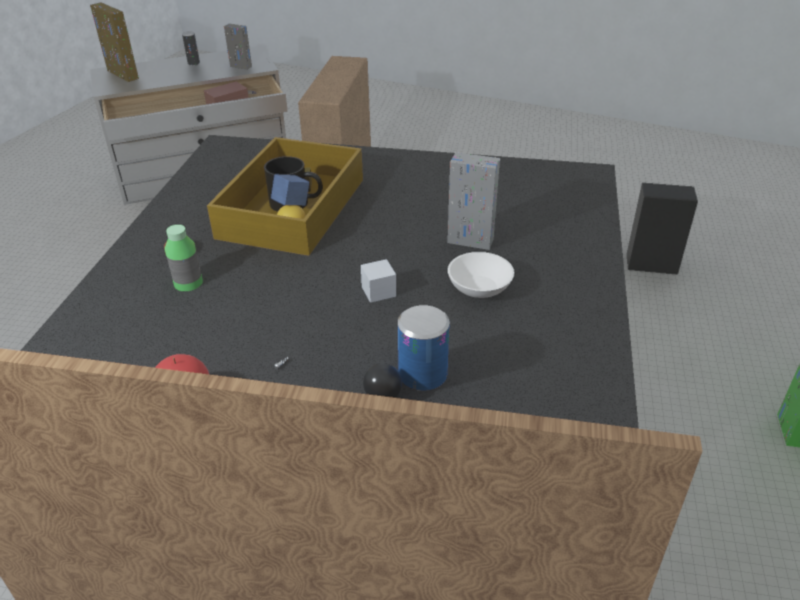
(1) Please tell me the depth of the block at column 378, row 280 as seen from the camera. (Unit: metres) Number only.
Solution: 1.24
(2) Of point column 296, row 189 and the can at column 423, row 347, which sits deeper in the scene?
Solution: point column 296, row 189
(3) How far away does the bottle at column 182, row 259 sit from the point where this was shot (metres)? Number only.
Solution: 1.25
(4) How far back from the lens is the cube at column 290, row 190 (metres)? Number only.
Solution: 1.38
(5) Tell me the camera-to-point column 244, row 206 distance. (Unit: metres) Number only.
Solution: 1.50
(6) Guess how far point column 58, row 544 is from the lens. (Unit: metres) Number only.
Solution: 1.10
